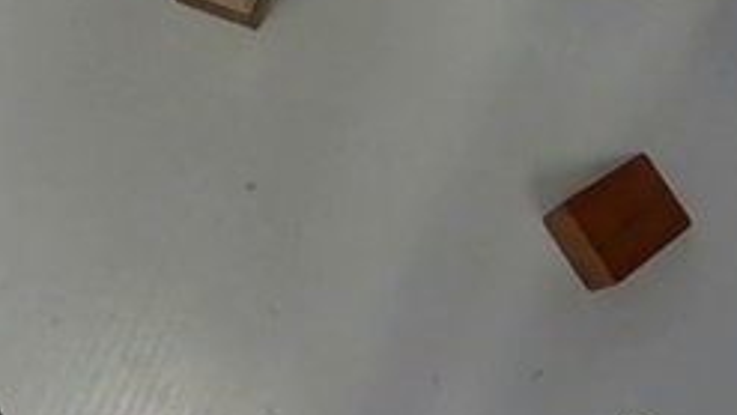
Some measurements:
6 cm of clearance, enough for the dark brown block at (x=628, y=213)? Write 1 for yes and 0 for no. 1
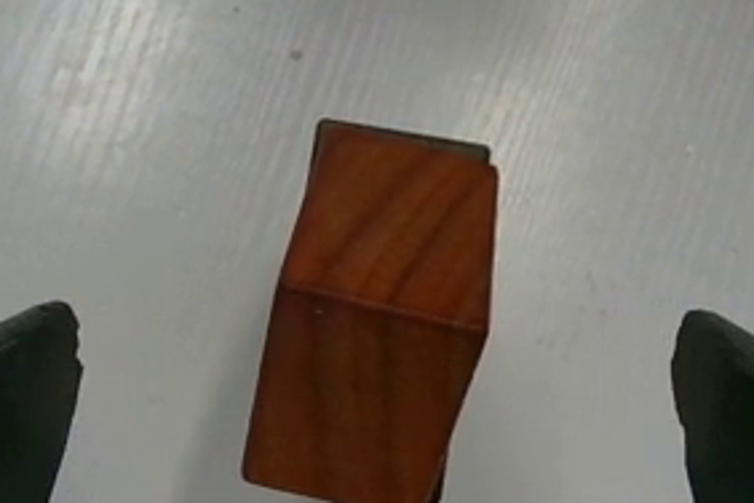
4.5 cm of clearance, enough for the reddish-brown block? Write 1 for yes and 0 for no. 1
